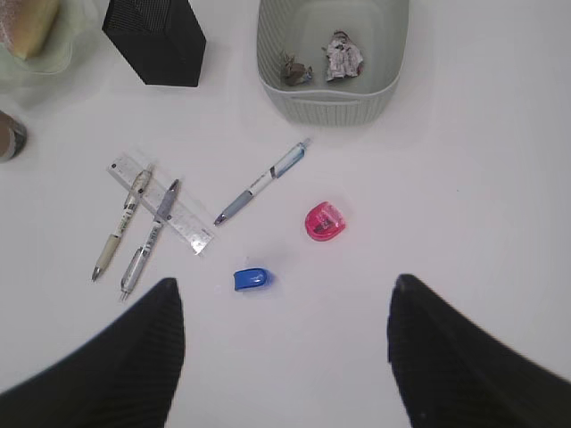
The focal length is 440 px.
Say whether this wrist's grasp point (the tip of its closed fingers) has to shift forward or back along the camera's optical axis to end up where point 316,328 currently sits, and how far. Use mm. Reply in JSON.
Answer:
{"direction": "forward", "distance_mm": 336}

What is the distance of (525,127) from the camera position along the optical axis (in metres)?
0.492

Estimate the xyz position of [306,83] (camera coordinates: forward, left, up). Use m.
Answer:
(0.541, -0.024, 0.141)

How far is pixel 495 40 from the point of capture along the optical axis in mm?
530

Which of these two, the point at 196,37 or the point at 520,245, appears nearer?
the point at 520,245

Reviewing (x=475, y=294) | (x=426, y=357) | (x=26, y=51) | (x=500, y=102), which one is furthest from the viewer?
(x=26, y=51)

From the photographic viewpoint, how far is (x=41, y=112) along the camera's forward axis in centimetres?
58.3

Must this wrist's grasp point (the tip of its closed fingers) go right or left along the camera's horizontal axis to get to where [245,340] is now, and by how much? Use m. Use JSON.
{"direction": "left", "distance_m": 0.042}

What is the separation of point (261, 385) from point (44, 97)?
46.4 centimetres

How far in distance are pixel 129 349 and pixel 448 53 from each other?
542 millimetres

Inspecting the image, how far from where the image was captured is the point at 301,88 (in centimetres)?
54.0

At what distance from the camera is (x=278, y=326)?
1.518 feet

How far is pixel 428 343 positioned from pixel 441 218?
40.6 centimetres

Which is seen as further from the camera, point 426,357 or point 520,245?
point 520,245

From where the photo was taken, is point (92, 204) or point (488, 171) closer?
point (488, 171)

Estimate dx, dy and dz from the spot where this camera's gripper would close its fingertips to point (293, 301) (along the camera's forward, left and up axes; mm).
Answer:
(347, -8, -87)

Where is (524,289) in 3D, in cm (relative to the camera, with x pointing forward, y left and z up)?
(44.2, -23.8, -9.2)

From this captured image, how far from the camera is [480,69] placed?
522mm

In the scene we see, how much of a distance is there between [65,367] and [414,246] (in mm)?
430

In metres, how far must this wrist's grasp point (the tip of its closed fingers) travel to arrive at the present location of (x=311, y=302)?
0.356

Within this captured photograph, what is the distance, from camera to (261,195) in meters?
0.509

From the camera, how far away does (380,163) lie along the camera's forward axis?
19.76 inches

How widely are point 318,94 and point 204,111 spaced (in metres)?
0.182

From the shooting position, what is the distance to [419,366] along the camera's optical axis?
9.7 cm

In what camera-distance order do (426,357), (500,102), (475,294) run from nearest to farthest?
1. (426,357)
2. (475,294)
3. (500,102)

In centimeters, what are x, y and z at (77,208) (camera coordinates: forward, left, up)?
(53.4, 25.4, -1.4)

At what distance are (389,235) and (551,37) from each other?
1.015ft
